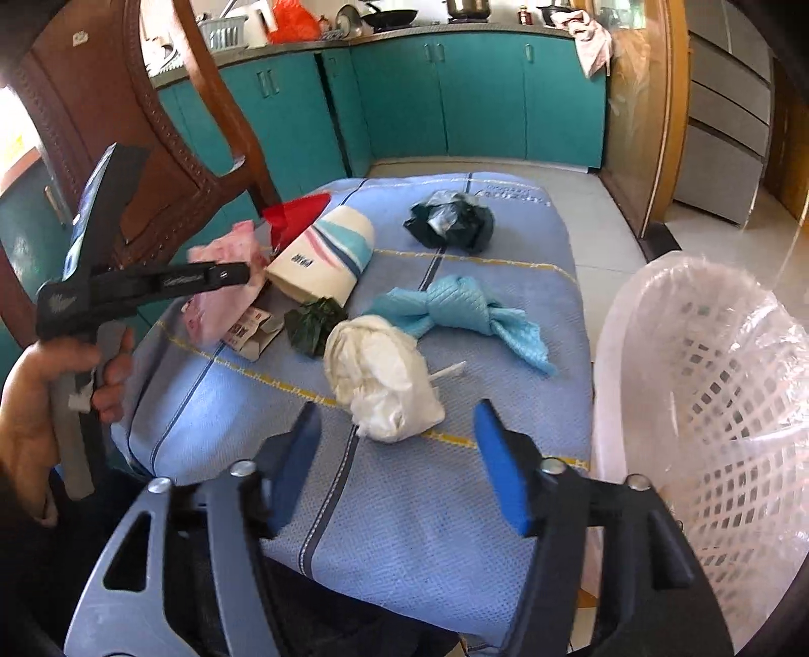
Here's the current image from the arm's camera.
Which horizontal direction does the dark green scrap take toward the light blue rag in this image, right or left?
right
From the camera's view, to reach the red wrapper, which way must the light blue rag travel horizontally?
left
relative to the cream striped package, is the light blue rag left or right in the picture?
right
If the red wrapper at [296, 215] had to go to where the black bag at [449, 220] is, what would the move be in the camera's left/right, up/down and forward/back directions? Measure in inches.
5.4 to the right, 0.5 down, 0.6 back
